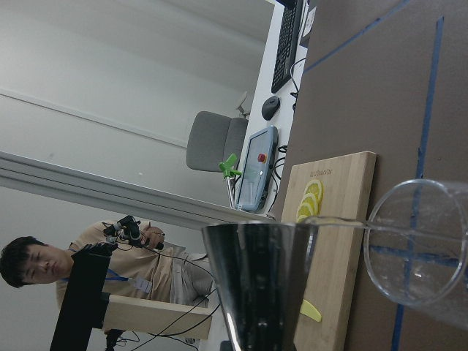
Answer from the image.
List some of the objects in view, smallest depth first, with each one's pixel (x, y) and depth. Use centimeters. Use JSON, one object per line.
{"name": "wooden cutting board", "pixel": [346, 180], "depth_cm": 53.4}
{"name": "yellow lemon slice", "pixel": [309, 198], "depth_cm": 60.4}
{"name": "yellow lemon slice", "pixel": [305, 208], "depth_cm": 60.5}
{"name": "yellow lemon slice", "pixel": [314, 186], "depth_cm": 60.9}
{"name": "black computer mouse", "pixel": [272, 104], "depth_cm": 124.7}
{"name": "black keyboard", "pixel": [287, 48], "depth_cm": 126.5}
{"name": "green clamp", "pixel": [227, 167], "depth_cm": 134.7}
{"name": "gray office chair", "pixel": [213, 137], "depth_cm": 231.6}

